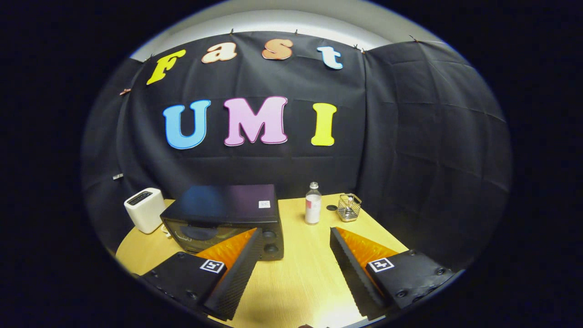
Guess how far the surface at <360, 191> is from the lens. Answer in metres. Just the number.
1.151

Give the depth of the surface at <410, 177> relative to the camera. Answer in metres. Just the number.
0.781

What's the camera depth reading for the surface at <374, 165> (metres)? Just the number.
1.049

